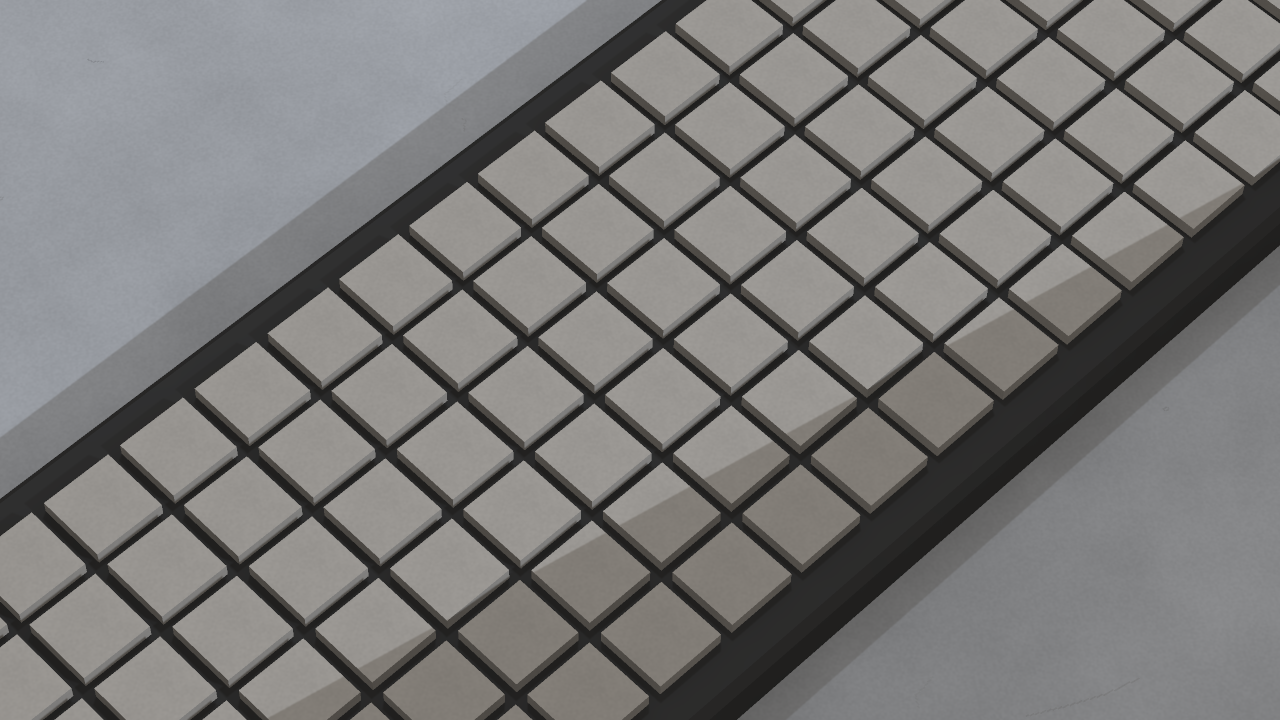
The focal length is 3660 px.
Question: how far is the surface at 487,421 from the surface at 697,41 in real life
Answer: about 4.0 inches

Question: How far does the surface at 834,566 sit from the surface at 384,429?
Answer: about 3.6 inches

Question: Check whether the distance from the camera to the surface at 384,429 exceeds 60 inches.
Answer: no

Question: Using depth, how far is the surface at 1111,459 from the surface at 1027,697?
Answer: about 2.3 inches

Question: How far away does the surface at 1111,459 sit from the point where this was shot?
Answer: about 28.8 inches

